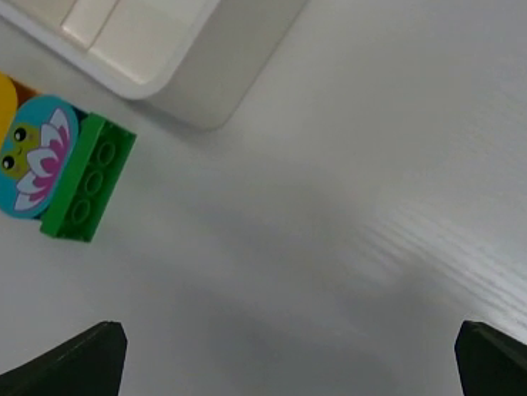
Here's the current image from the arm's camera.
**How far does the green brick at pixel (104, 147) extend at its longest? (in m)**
0.062

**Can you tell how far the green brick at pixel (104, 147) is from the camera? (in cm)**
28.2

